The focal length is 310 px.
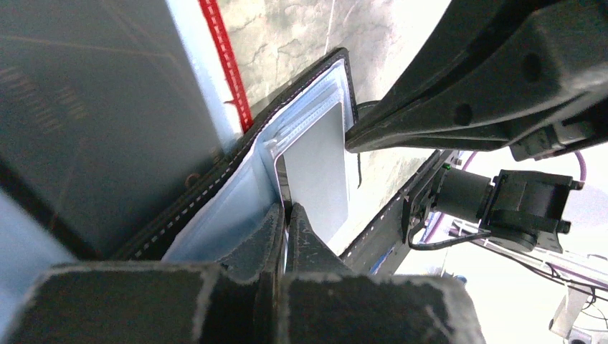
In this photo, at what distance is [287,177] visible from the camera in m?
0.145

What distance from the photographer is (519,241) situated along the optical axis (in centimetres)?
33.2

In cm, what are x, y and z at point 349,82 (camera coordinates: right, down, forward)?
(2.6, -5.2, 17.5)

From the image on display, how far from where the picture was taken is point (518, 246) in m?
0.337

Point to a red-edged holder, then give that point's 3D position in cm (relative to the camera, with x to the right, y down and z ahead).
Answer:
(224, 64), at (-2.7, -3.8, 10.7)

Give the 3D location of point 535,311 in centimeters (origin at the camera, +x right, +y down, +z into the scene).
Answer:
(65.2, 38.6, 86.0)

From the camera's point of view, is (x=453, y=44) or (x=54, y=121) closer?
(x=54, y=121)

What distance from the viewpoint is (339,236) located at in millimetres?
239

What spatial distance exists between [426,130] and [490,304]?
1018 mm

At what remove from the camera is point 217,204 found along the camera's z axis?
11.7cm

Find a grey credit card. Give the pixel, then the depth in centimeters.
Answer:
[319,173], 16.8 centimeters

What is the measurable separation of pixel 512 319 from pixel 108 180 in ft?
3.672

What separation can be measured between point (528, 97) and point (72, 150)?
4.62 inches

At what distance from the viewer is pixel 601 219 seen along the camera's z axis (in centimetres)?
29.3

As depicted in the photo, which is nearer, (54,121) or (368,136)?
(54,121)

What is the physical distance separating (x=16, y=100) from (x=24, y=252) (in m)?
0.036

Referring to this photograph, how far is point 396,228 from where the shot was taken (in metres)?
0.353

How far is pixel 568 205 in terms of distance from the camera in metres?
0.310
